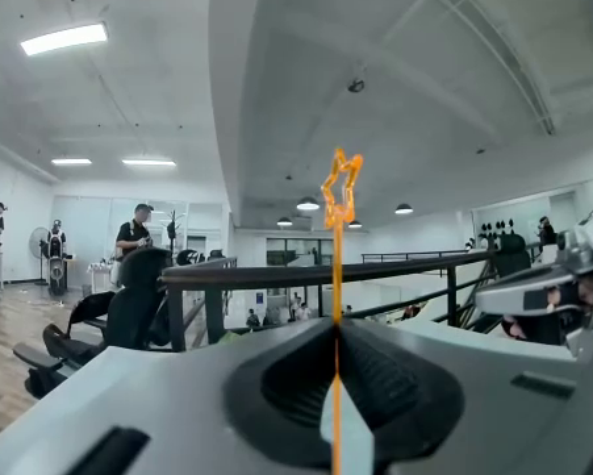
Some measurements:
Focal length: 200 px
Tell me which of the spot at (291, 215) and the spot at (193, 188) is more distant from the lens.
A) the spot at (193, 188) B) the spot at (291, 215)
B)
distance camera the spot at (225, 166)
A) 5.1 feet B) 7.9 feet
B)
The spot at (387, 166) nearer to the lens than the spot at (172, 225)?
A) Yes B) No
B)
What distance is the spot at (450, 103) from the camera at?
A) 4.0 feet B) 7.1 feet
B)
